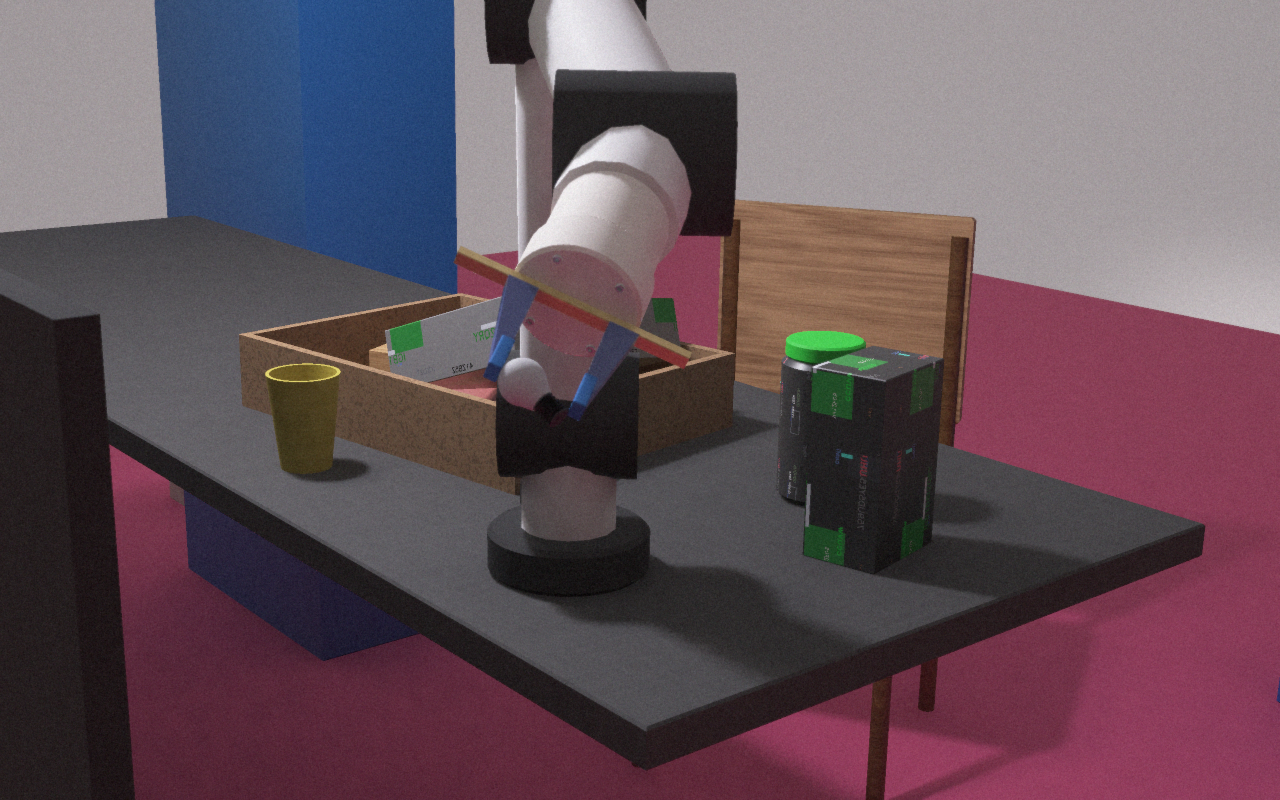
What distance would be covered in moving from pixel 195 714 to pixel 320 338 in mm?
1235

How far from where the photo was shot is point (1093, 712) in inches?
108.37

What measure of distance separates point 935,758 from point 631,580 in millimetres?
1551

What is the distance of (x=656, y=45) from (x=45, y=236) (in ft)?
6.16

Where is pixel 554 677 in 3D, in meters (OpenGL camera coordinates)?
(-0.055, -0.180, -1.035)

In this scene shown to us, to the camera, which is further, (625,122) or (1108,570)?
(1108,570)

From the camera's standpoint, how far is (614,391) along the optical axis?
1142mm

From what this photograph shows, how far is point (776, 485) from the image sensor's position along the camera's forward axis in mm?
1387

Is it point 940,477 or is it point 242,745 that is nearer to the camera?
point 940,477

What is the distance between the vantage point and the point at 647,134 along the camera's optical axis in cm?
87.1

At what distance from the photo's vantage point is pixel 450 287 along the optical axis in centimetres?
288.8

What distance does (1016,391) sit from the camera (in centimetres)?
482.0

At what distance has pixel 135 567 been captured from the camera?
3.31 m

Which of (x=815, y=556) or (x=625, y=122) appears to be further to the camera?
(x=815, y=556)

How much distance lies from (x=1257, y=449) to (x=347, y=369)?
11.111ft

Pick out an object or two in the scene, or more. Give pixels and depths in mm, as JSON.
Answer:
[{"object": "box", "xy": [872, 457], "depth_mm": 1194}]

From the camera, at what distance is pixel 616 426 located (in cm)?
113.9

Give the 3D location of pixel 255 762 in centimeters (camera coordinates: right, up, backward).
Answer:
(-60.8, -57.3, -252.8)
